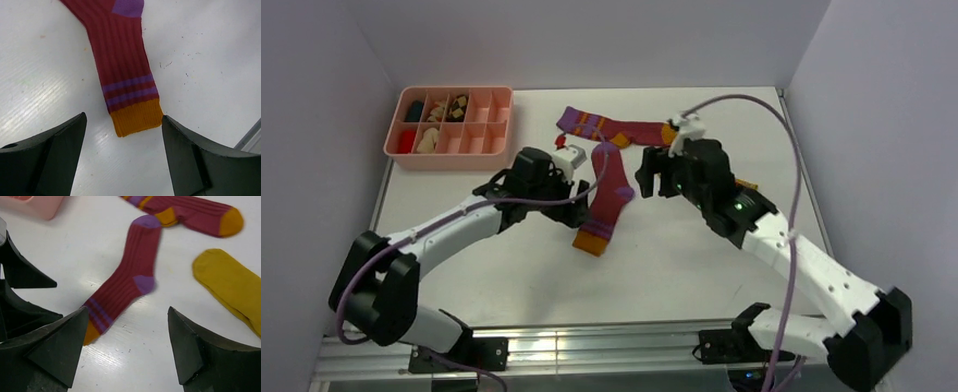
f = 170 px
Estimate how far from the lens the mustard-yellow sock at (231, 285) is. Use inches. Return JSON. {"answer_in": 13.0}
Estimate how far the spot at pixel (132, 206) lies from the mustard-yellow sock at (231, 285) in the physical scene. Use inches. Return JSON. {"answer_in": 11.8}
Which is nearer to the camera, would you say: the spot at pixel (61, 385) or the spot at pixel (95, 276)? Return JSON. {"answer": "spot at pixel (61, 385)"}
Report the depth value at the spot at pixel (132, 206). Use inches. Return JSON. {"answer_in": 16.8}
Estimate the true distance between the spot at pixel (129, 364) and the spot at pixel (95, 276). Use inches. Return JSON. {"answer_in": 8.3}
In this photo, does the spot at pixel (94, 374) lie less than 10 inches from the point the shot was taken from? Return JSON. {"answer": false}
